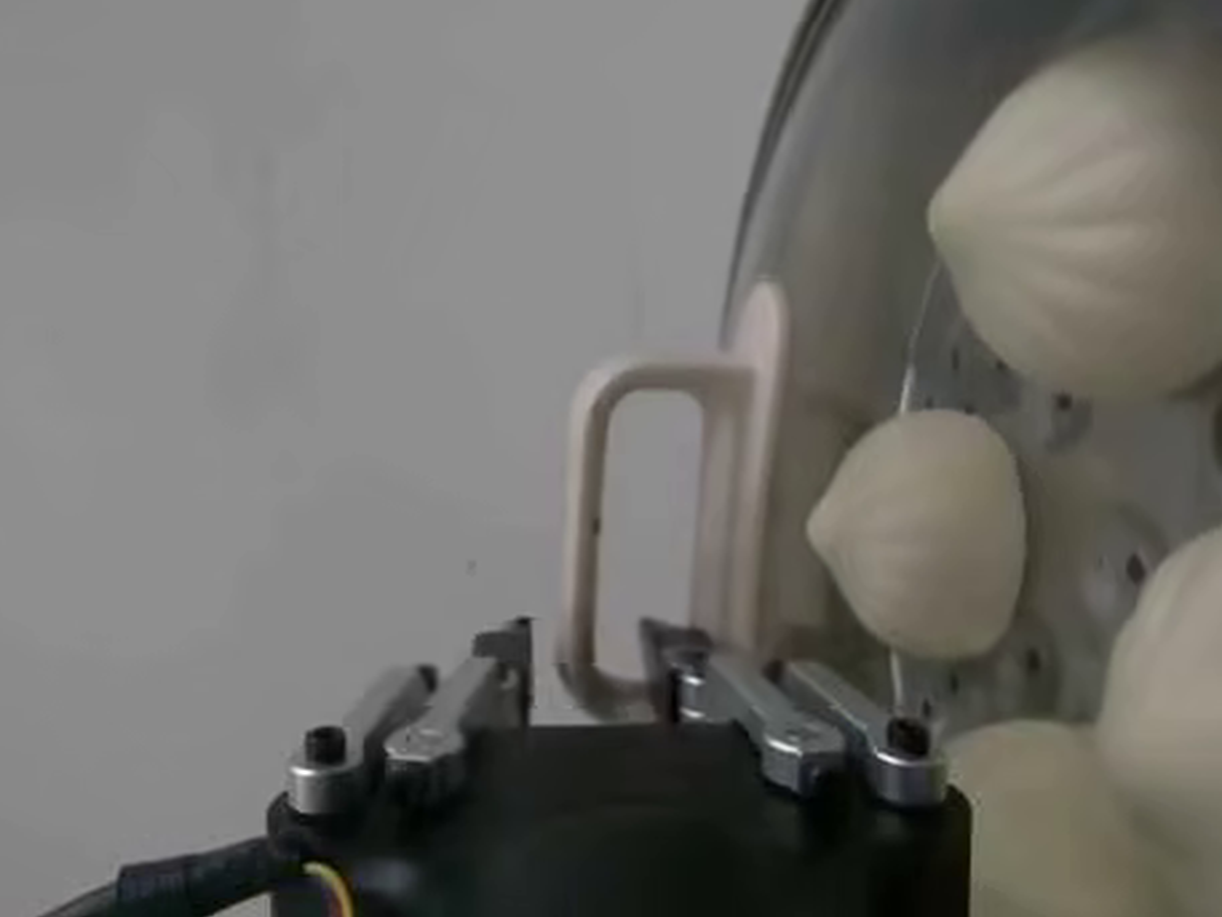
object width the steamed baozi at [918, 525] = 6.3 cm
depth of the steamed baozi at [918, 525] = 24.7 cm
